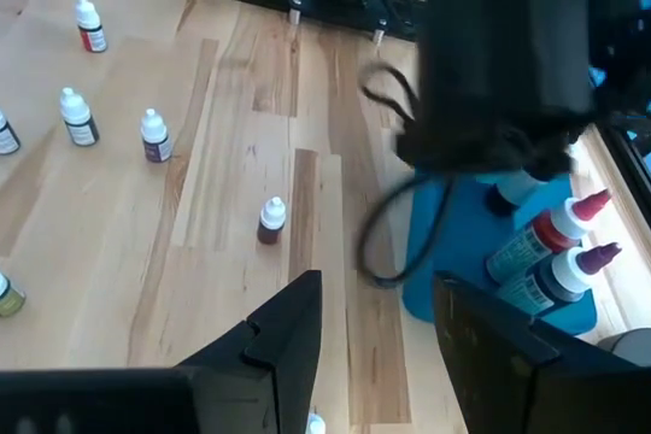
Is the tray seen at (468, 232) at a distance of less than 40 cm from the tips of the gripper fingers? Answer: Yes
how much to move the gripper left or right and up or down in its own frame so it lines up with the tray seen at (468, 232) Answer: Right by 10.3 cm / down by 8.4 cm
